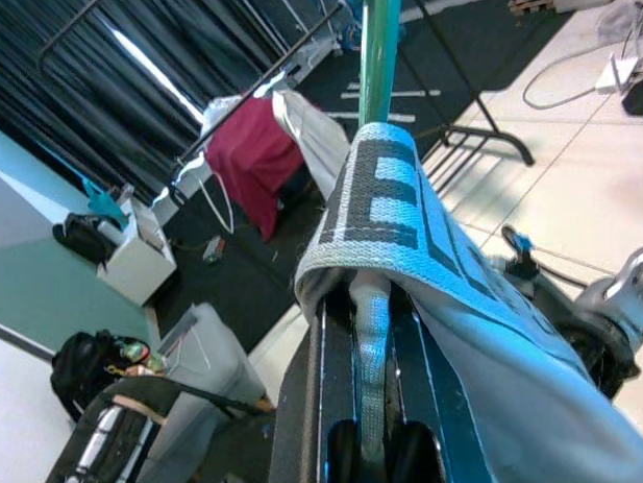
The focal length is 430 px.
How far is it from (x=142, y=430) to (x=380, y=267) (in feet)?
3.646

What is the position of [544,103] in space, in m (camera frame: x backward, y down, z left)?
(-1.853, -0.611, -0.989)

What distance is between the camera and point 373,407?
73mm

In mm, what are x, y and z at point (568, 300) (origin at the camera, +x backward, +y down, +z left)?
(-417, 59, -246)

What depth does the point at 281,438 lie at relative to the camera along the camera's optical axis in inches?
2.77

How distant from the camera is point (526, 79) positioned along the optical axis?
2042 mm

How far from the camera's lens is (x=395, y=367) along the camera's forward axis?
0.242 ft

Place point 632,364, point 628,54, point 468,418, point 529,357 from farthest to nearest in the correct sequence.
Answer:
point 628,54
point 632,364
point 529,357
point 468,418

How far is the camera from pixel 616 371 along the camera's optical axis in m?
0.384

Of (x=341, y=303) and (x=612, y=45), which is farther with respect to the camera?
(x=612, y=45)

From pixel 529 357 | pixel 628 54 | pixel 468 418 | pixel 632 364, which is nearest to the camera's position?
pixel 468 418

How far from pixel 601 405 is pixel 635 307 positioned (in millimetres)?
383

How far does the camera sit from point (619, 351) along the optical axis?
37.5 cm

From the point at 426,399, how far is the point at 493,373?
0.120 ft

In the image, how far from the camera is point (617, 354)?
14.81 inches

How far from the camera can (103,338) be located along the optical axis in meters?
1.496

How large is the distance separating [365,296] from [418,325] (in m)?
0.011

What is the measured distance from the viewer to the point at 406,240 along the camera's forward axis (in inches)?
3.23

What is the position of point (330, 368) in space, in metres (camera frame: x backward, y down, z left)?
(-0.072, 0.022, -0.002)

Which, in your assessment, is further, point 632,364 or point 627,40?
point 627,40

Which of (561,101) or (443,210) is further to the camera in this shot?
(561,101)

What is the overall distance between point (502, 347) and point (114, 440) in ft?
3.593
